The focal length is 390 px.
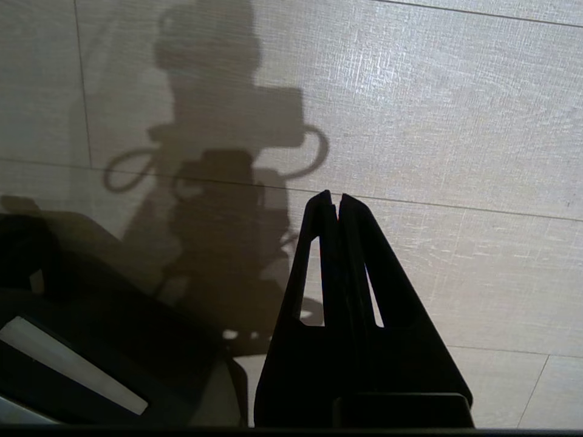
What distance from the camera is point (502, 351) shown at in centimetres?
53.0

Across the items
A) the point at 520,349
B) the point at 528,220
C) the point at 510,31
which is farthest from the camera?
the point at 520,349

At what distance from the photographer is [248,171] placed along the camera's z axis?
0.443 metres

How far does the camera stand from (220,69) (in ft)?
1.319

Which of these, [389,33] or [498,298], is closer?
[389,33]

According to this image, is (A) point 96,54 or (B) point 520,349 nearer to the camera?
(A) point 96,54

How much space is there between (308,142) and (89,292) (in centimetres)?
34.4

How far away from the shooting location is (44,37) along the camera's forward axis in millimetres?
397

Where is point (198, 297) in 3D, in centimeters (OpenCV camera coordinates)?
(-11.9, 10.1, 51.2)

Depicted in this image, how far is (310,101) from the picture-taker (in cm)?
41.0

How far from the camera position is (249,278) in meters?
0.498

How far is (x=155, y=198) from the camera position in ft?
1.511

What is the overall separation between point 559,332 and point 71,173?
65.1 centimetres

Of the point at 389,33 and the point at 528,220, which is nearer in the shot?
the point at 389,33

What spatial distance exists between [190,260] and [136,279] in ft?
0.256

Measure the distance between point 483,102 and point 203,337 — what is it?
17.38 inches

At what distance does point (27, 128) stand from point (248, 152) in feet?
0.790

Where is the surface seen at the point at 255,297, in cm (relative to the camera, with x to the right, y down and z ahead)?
(-4.5, 10.1, 50.9)

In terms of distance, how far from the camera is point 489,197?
17.47 inches

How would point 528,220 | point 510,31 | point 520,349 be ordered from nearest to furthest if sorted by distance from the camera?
point 510,31, point 528,220, point 520,349

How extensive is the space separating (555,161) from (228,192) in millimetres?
371

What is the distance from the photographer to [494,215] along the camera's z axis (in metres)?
0.452

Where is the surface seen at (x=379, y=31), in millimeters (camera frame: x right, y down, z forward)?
(87, -185, 381)
